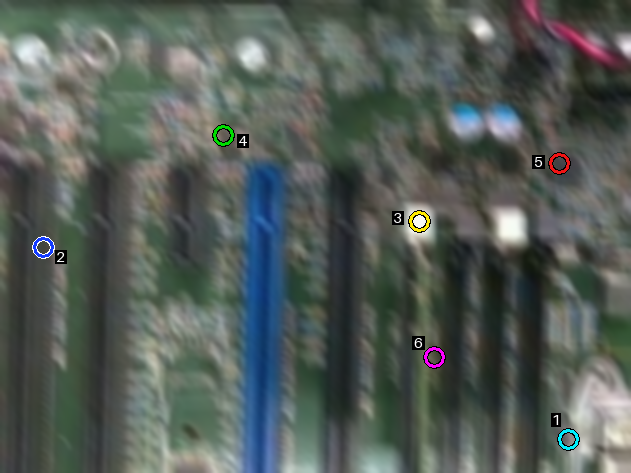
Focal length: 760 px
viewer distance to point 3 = 17.8 centimetres
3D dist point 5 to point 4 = 8.8 centimetres
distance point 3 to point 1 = 7.1 centimetres
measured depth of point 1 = 19.2 centimetres
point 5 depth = 19.3 centimetres
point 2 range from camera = 20.3 centimetres
